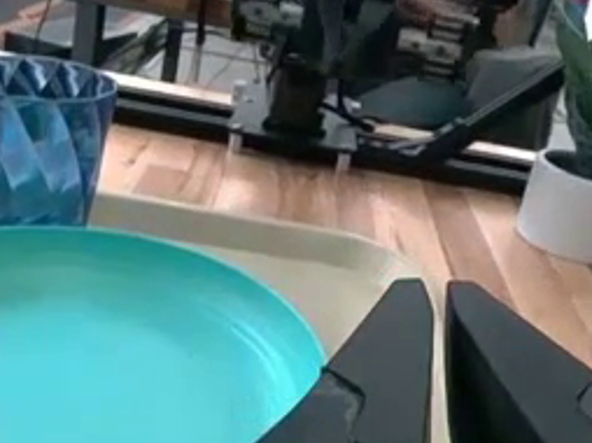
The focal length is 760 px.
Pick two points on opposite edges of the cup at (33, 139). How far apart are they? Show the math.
Actual size ~ 10.3 cm
Edge pixels: (33, 57), (33, 224)
Size in the image = 224 - 57 = 167 px
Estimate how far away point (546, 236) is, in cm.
66.0
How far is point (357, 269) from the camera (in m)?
0.547
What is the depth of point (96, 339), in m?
0.401
